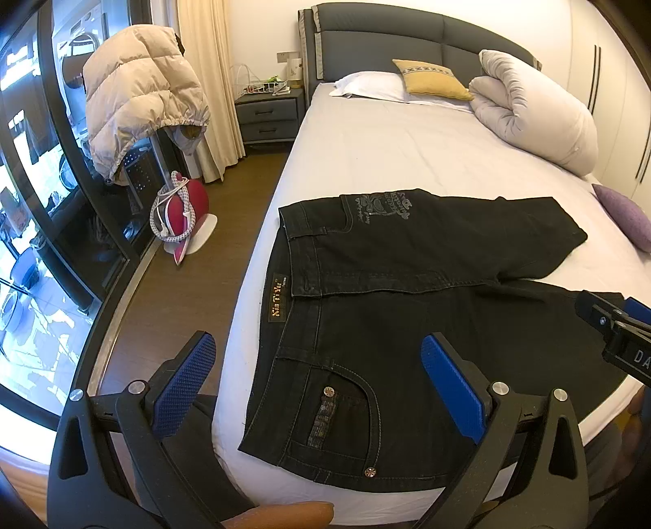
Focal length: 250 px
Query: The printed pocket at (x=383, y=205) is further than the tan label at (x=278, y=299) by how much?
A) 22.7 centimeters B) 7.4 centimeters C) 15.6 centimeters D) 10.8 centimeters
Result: D)
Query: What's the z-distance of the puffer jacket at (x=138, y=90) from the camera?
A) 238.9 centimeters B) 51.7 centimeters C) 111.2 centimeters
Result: B)
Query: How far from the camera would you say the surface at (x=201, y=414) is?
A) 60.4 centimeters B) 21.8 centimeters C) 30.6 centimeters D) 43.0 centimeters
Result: C)
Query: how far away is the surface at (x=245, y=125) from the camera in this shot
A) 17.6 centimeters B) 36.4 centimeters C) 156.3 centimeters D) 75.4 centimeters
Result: C)
